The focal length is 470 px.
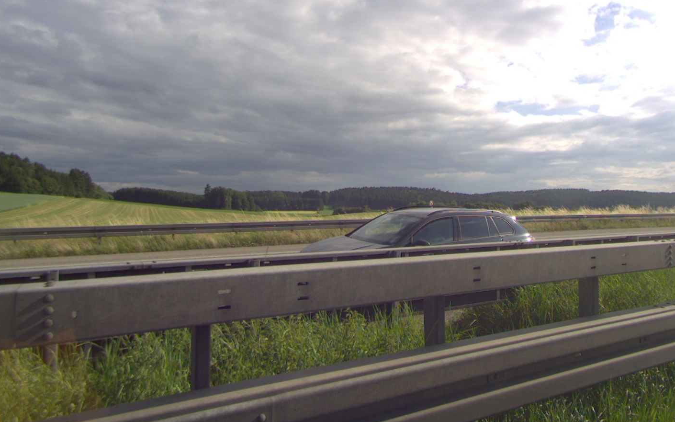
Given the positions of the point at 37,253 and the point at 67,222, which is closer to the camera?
the point at 37,253

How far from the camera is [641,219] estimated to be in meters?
26.6

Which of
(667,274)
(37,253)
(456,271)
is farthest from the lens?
(37,253)

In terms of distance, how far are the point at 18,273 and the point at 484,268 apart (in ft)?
29.1

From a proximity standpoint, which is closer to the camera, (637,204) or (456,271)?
(456,271)

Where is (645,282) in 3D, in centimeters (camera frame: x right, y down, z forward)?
(308, 69, 460)

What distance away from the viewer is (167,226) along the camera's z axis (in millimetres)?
14923

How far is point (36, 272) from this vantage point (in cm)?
971

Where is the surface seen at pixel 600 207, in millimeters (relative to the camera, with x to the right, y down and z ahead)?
(14620, -214, 25562)

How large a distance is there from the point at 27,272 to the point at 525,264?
31.3 feet

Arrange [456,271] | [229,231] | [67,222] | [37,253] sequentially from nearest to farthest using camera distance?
[456,271] < [37,253] < [67,222] < [229,231]

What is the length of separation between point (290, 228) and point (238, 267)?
663 cm

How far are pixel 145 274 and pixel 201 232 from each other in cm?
599

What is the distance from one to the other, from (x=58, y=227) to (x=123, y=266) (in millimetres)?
4543

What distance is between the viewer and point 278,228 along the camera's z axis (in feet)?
55.1

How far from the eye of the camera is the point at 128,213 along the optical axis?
15.1 m

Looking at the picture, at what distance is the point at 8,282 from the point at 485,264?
835cm

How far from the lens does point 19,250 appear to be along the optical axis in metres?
13.0

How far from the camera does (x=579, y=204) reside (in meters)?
26.4

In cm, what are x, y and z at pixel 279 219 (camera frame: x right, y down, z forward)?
(-201, 27, 1658)

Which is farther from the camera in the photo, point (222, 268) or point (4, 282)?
point (222, 268)

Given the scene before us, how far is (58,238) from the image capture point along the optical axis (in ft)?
44.0

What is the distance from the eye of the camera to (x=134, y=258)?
11.4 meters
